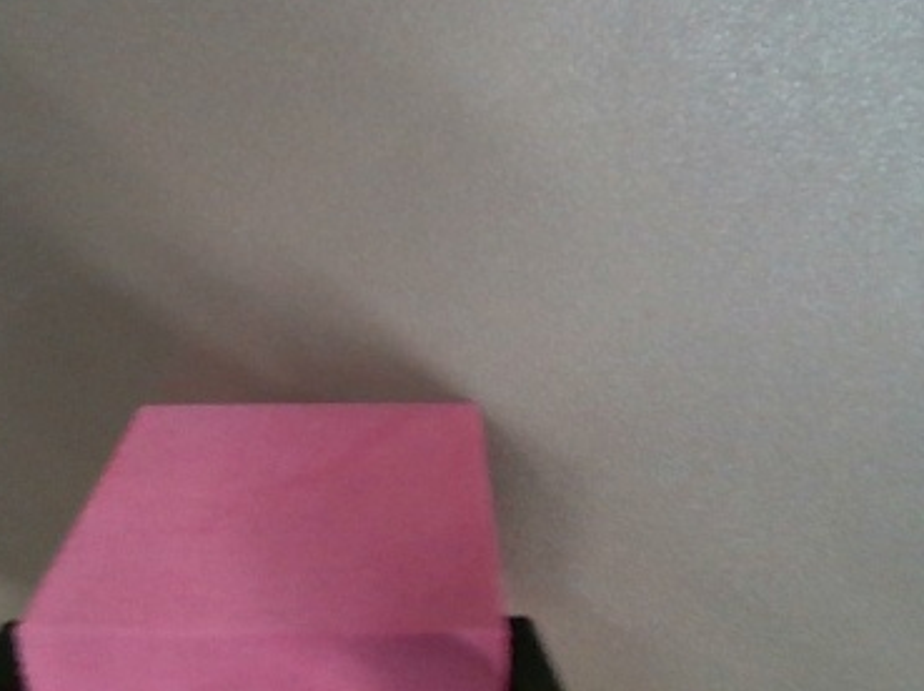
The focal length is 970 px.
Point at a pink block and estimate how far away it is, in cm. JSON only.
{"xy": [264, 629], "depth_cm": 11.0}
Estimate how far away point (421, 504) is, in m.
0.133
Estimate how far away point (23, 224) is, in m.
0.160
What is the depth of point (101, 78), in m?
0.150
